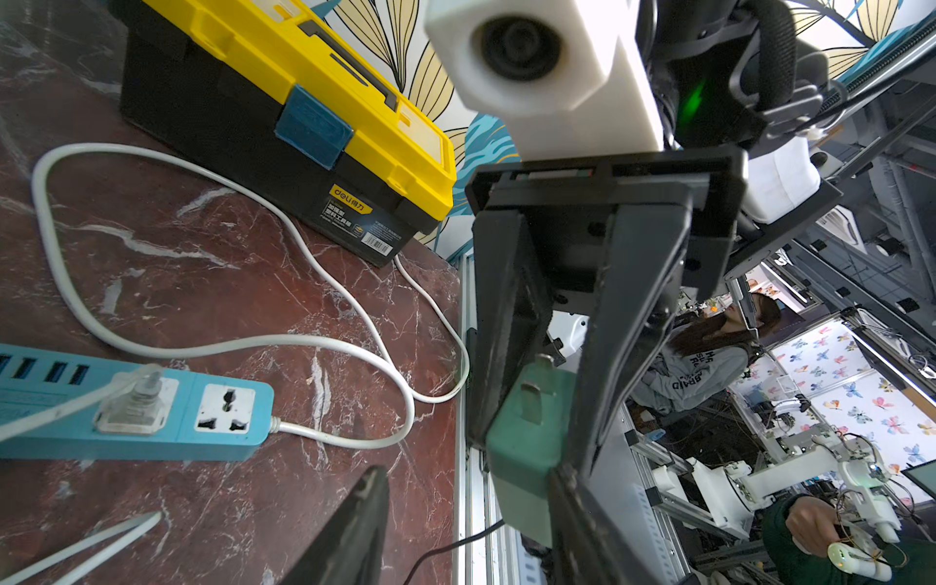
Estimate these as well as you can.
Find the true width of the adapter.
a. 0.023 meters
b. 0.013 meters
c. 0.042 meters
d. 0.074 meters
a.
